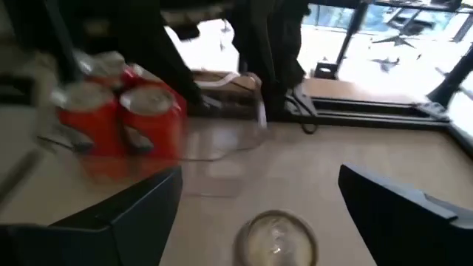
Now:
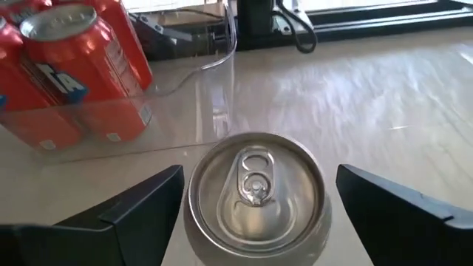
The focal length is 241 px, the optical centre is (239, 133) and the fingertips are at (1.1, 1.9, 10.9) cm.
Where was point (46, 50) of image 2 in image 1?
[137, 119]
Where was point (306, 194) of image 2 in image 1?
[306, 252]
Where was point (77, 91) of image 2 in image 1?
[147, 148]
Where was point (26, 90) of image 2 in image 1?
[110, 140]
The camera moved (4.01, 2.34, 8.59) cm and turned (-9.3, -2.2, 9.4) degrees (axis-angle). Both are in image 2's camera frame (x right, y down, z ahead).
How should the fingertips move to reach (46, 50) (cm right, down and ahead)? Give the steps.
In image 1: (137, 119)
Lens distortion: small
Corrected for the turn = (137, 119) rotated by (9.3, 2.2, -9.4) degrees = (142, 96)
Disparity in x = 142 - 46 = 96 px
Pixels from centre = 142 - 239 = -97 px
Depth = (focal length * move right - pixels from centre * move ahead) / disparity = (241 * 4.01 - (-97) * 8.59) / 96 = (966.41 - (-833.23)) / 96 = 1799.64 / 96 = 18.7 cm
Right of the camera ~ -15.2 cm
Down from the camera ~ -6.6 cm
From the fingertips = (right, down, depth) - fingertips = (-15.2, -6.6, 18.7) - (1.1, 1.9, 10.9) = (-16.3, -8.5, 7.8) cm
Would closing now pinch that exact spot? no
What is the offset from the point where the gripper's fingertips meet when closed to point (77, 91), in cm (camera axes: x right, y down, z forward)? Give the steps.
In image 1: (147, 148)
Lens distortion: small
Corrected for the turn = (147, 148) rotated by (9.3, 2.2, -9.4) degrees = (158, 123)
Disparity in x = 158 - 77 = 81 px
Pixels from centre = 158 - 239 = -81 px
Depth = (focal length * move right - pixels from centre * move ahead) / disparity = (241 * 4.01 - (-81) * 8.59) / 81 = (966.41 - (-695.79)) / 81 = 1662.2 / 81 = 20.5 cm
Right of the camera ~ -14.0 cm
Down from the camera ~ -3.6 cm
From the fingertips = (right, down, depth) - fingertips = (-14.0, -3.6, 20.5) - (1.1, 1.9, 10.9) = (-15.1, -5.5, 9.6) cm
Would closing now pinch that exact spot? no
